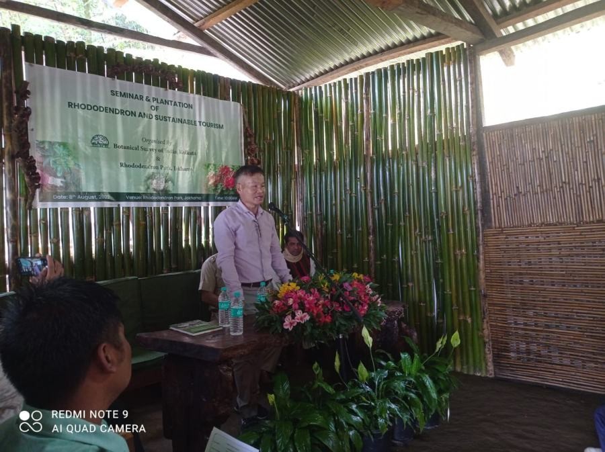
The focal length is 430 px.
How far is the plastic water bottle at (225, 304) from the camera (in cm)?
266.8
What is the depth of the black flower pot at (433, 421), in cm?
291.4
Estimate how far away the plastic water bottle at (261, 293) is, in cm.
290.6
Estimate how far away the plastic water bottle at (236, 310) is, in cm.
247.1
